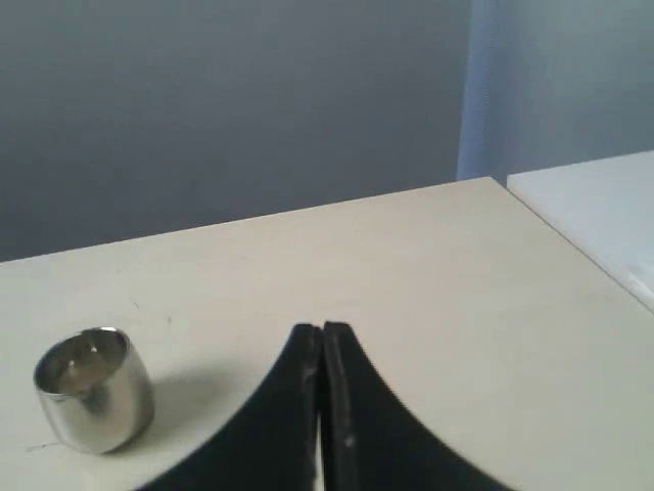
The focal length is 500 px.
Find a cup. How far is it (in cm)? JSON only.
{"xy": [117, 399], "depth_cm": 36.3}
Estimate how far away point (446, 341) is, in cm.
45.4
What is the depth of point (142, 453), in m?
0.384
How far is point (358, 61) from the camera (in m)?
0.838
